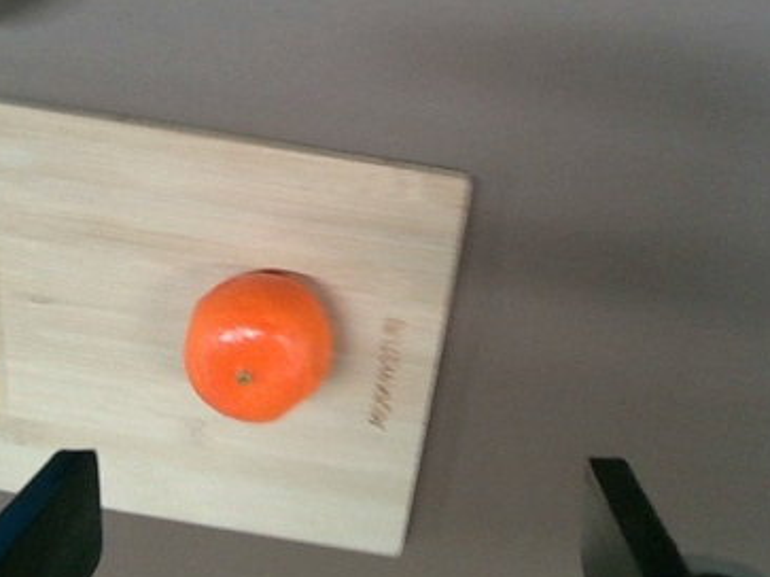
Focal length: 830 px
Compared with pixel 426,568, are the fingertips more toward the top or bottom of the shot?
Top.

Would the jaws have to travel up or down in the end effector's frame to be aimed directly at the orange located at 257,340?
Down.

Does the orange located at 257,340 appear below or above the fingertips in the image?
Above.

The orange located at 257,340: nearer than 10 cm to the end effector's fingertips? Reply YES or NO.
NO.

